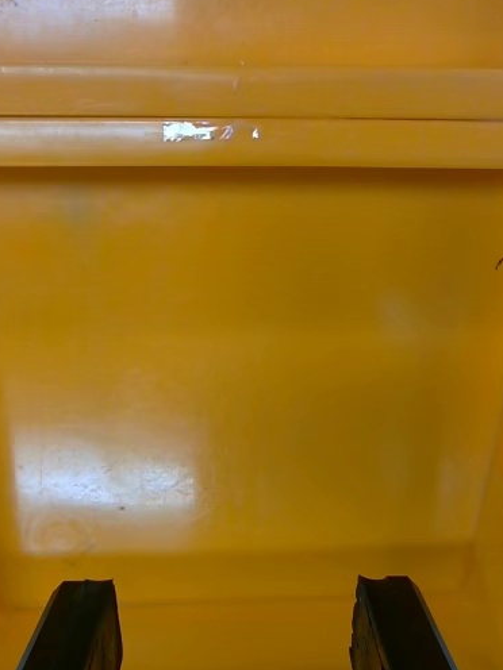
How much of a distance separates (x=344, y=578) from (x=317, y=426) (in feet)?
0.378

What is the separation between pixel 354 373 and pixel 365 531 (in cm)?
10.8

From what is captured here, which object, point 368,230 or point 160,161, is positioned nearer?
point 160,161

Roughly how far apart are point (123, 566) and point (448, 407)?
21.4 cm

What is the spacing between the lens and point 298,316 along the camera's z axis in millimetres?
267

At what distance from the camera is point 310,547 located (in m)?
0.323

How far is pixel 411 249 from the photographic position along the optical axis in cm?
25.8

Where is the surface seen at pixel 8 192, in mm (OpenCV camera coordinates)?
(-109, -64, 236)

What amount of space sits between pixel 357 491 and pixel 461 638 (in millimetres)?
114

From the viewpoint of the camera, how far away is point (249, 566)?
32.5 centimetres

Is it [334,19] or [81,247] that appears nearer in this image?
[334,19]

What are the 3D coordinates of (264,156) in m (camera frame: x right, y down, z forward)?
(0.004, -0.060, 0.178)

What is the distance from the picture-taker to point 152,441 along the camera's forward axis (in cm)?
28.8

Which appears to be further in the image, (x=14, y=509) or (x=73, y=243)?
(x=14, y=509)

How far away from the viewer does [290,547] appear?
32.2cm

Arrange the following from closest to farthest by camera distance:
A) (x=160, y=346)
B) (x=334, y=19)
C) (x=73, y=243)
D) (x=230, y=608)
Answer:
(x=334, y=19) → (x=73, y=243) → (x=160, y=346) → (x=230, y=608)

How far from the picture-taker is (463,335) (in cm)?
27.7

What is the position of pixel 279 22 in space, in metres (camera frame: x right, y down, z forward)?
(0.011, -0.128, 0.219)

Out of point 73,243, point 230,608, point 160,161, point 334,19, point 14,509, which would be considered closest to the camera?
point 160,161

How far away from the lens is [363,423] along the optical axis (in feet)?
0.959

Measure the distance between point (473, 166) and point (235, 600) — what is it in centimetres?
28.6

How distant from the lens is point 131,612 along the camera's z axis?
32.8 centimetres

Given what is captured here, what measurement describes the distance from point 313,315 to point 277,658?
0.203 meters
